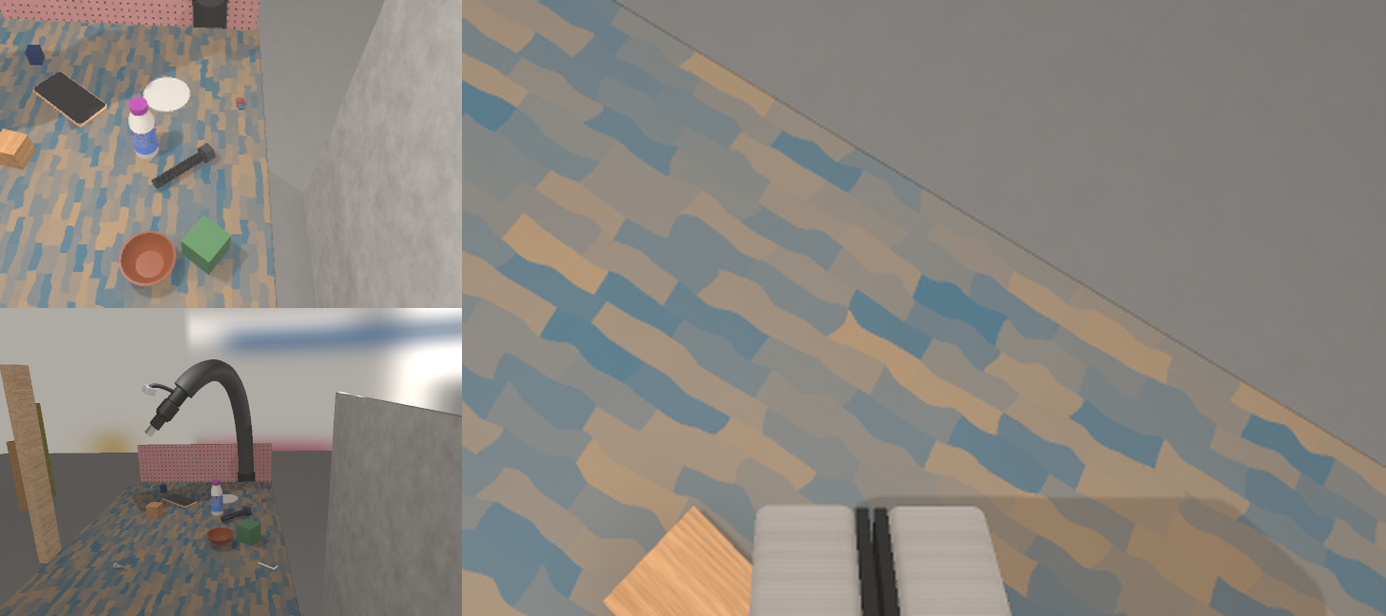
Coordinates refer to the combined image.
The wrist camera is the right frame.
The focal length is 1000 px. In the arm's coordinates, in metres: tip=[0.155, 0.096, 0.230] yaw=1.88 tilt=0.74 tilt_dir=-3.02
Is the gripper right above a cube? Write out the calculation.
Cube: pixel (686, 575)
Spot straight below the gripper: (705, 595)
Offset right in the image ≈ -0.007 m
Offset up in the image ≈ 0.008 m
Image right, in the arm's axes = (cos(yaw), sin(yaw)) = (cos(1.88), sin(1.88)) = (-0.304, 0.953)
Image up, in the arm's axes = (-sin(yaw), cos(yaw)) = (-0.953, -0.304)
Move = offset right * image right + offset up * image up = -0.007 * (-0.304, 0.953) + 0.008 * (-0.953, -0.304) = (-0.005, -0.009) m
New position = tip + move = (0.155, 0.096) + (-0.005, -0.009) = (0.150, 0.087) m
Length of the move = sqrt((-0.005)^2 + (-0.009)^2) = 0.010 m
Lined up (within 0.02 m)? 0.010 < 0.02, so yes
